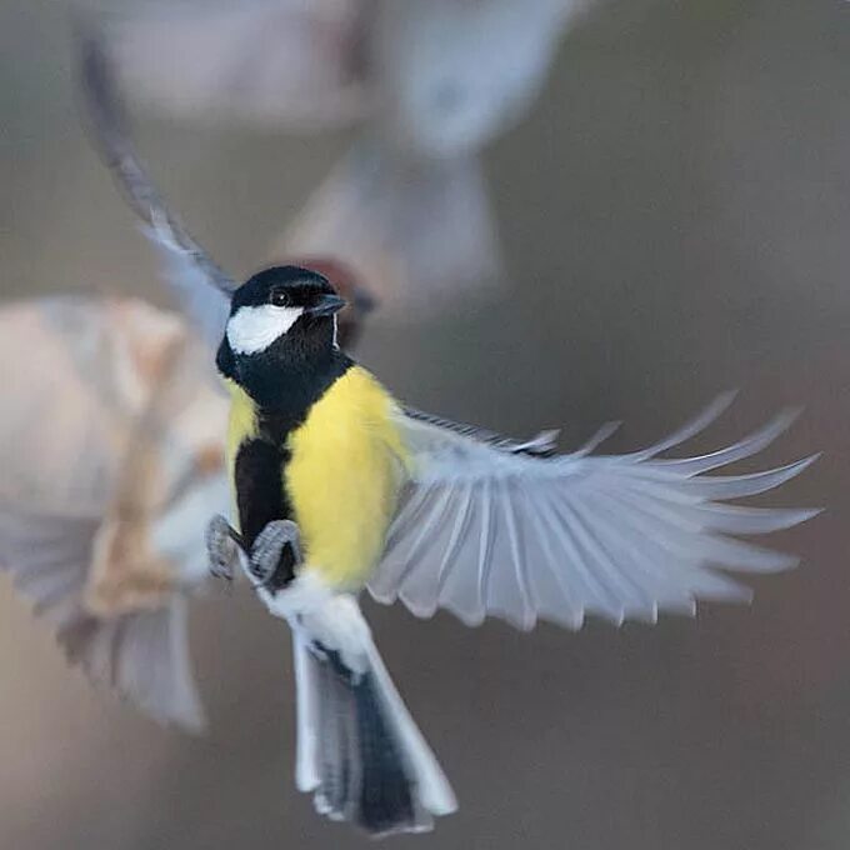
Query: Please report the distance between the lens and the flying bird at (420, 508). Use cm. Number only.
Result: 37.1
